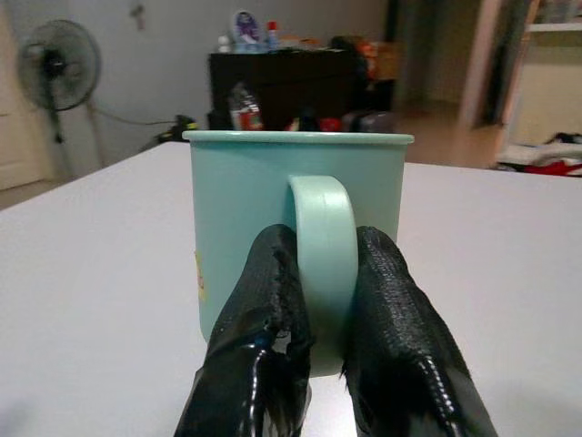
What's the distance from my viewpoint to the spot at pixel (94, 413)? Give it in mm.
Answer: around 238 millimeters
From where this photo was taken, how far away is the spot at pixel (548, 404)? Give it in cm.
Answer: around 24 centimeters
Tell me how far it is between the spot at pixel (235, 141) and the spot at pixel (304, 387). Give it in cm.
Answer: around 7 centimeters
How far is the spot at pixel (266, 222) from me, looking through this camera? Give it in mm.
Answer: around 108 millimeters
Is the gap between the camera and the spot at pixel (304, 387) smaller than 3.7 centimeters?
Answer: nope
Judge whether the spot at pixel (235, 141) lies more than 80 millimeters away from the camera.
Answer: yep
